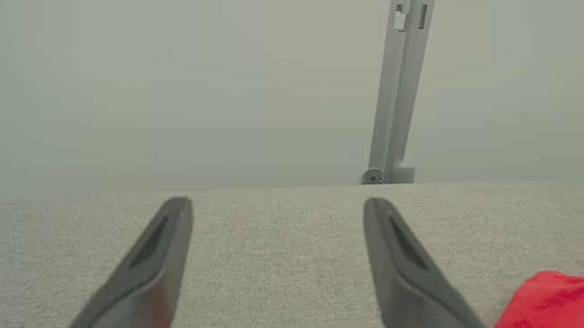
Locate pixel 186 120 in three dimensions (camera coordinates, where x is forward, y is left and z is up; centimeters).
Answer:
(67.3, 16.5, 6.9)

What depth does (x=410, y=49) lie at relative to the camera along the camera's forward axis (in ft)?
2.244

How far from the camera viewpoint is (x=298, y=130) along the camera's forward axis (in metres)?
0.707

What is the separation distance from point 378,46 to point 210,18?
25.2cm

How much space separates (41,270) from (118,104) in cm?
40.3

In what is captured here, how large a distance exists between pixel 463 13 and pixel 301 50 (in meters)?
0.251

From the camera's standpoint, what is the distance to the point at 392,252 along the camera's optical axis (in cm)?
8.9

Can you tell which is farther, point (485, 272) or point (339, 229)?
point (339, 229)

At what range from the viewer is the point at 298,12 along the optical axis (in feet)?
2.063

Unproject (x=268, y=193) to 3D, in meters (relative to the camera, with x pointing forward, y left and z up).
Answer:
(0.411, 0.022, -0.029)

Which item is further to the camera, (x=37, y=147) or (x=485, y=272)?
(x=37, y=147)

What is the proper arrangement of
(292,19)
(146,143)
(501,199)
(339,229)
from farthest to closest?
(146,143) → (292,19) → (501,199) → (339,229)

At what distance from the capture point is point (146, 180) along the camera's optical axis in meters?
0.708

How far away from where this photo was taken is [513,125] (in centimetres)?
76.6

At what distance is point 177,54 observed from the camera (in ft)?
2.066

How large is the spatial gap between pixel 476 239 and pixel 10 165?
2.242 ft

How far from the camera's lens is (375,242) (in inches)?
3.83

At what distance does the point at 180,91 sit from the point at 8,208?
12.87 inches

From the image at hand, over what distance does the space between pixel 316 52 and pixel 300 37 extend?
3.3cm

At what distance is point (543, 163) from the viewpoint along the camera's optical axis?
0.808 meters

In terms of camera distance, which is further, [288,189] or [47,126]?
[47,126]

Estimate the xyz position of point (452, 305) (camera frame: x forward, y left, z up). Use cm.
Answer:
(7.6, -2.8, -2.5)

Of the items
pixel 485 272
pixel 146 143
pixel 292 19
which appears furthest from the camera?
pixel 146 143
